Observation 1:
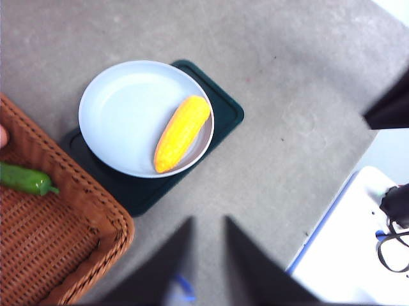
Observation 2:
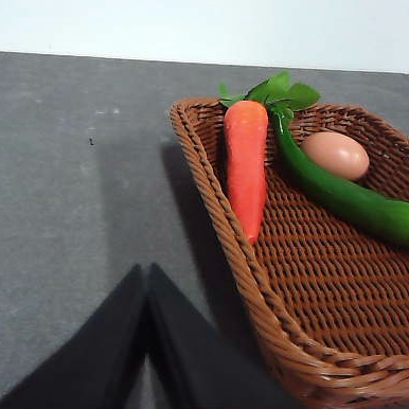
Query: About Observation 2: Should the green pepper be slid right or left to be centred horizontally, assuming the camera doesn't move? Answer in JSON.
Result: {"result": "left"}
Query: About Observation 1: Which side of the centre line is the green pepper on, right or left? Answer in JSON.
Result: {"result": "left"}
